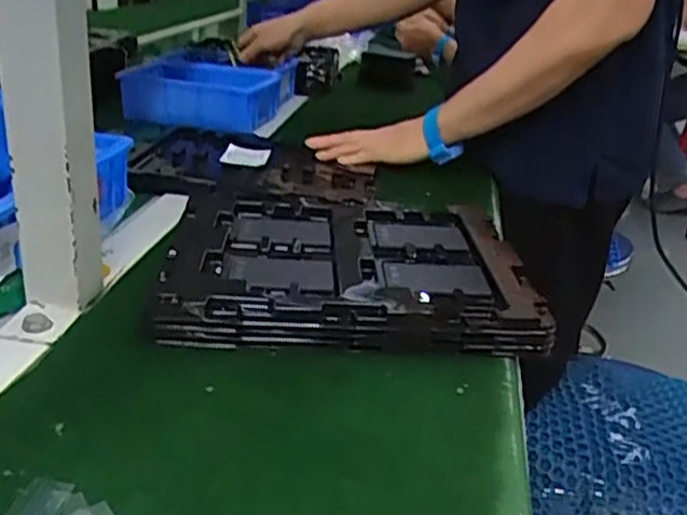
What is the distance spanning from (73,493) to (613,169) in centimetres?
64.6

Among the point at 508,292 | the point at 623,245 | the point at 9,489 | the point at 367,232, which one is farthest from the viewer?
the point at 623,245

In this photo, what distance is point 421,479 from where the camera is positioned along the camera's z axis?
1.224 feet

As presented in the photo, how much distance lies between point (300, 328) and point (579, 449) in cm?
57.7

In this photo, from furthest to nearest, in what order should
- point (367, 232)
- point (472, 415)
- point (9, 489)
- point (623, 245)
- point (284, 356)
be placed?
point (623, 245), point (367, 232), point (284, 356), point (472, 415), point (9, 489)

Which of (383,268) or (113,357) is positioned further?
(383,268)

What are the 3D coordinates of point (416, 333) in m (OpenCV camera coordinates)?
(0.049, 0.050, 0.475)

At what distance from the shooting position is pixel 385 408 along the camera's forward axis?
16.98 inches

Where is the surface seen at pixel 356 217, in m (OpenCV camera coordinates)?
(0.011, -0.036, 0.635)

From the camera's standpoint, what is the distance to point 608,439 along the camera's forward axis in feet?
3.004

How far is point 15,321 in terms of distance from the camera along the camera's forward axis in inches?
18.68

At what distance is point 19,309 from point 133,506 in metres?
0.210

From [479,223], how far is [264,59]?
1.937 feet

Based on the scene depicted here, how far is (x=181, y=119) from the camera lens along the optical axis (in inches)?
36.54

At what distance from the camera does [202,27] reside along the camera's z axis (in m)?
2.135

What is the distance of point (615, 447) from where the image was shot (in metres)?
0.906

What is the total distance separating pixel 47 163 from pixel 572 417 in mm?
749

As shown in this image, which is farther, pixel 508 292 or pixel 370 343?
pixel 508 292

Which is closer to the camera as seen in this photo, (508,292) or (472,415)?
(472,415)

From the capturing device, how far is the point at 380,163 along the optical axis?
794 millimetres

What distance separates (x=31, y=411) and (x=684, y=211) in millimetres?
2390

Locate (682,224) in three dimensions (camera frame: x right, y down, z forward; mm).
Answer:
(1077, -105, 2279)

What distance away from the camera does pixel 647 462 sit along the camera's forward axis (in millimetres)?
887
